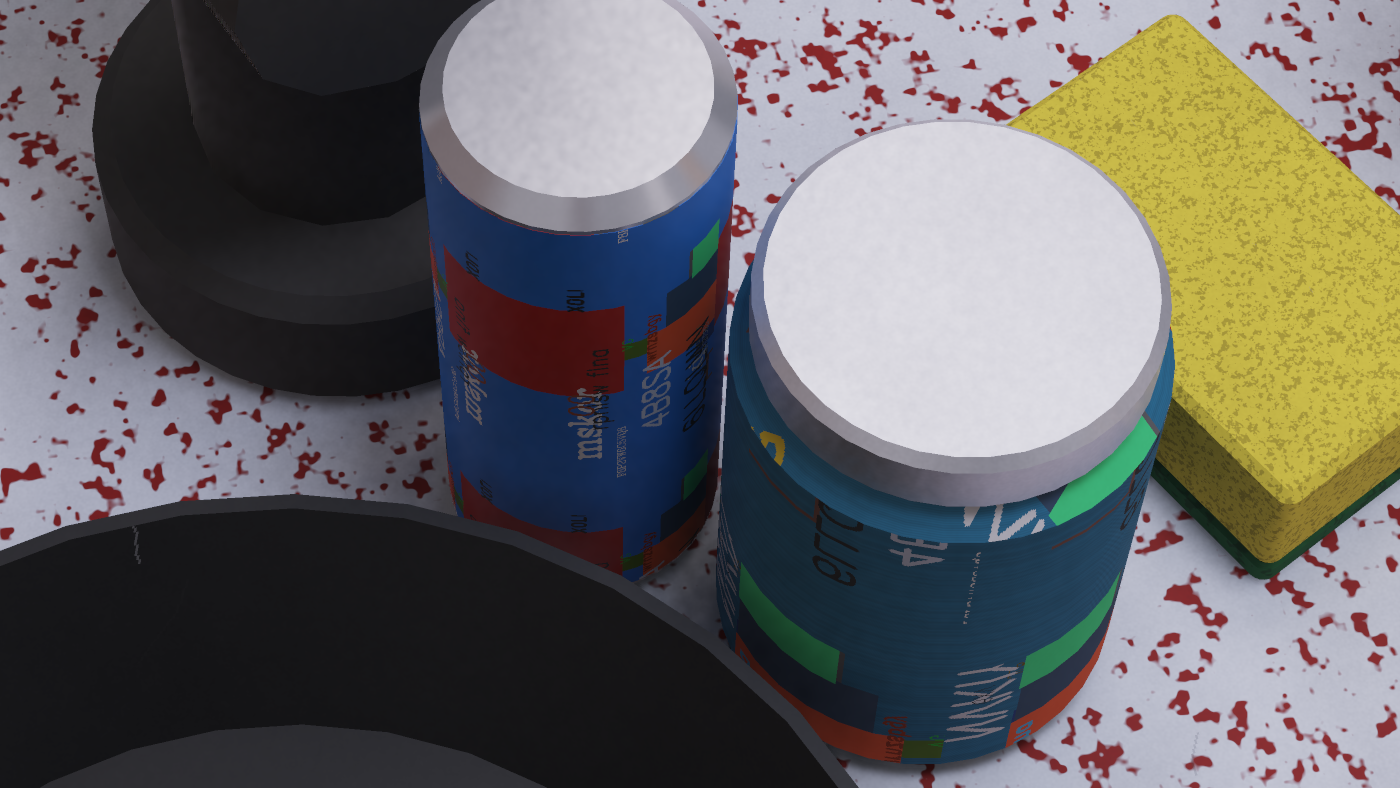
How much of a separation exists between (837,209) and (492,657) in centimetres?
11.5

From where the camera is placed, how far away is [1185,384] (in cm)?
65.8

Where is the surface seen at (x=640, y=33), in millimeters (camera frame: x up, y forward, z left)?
(60, 573, 10)

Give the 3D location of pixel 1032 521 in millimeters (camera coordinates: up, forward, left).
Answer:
(-21, 572, -55)

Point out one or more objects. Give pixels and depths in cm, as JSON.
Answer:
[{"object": "sponge", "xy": [1250, 291], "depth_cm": 67.0}, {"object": "can", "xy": [582, 269], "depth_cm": 56.7}]

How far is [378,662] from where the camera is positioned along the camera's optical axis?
0.642 m

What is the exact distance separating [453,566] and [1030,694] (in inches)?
4.28

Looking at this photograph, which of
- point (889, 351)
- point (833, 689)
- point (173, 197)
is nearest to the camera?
point (889, 351)

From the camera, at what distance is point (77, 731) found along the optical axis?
64.0 cm

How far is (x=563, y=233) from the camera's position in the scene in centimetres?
55.8

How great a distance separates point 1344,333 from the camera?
665 millimetres

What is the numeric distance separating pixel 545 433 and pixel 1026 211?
97 millimetres

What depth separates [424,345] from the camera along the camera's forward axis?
67.7cm

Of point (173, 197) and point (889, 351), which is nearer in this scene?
point (889, 351)

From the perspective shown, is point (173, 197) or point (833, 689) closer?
point (833, 689)

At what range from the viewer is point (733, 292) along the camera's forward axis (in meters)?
0.707

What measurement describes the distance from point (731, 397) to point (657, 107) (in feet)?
0.186

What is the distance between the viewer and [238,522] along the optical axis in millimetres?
627
